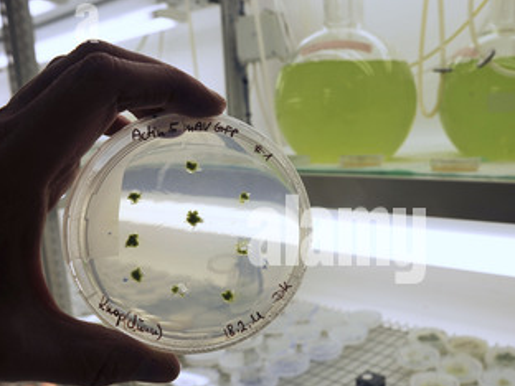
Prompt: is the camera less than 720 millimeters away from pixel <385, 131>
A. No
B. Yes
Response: B. Yes

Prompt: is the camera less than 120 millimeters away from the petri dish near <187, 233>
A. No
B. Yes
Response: A. No

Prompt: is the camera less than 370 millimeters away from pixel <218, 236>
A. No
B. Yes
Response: B. Yes

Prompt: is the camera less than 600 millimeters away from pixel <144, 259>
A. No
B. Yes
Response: B. Yes

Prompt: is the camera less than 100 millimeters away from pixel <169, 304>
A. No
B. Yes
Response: A. No

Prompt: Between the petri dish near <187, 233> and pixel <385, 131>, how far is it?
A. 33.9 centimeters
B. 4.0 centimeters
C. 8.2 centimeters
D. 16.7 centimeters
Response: D. 16.7 centimeters

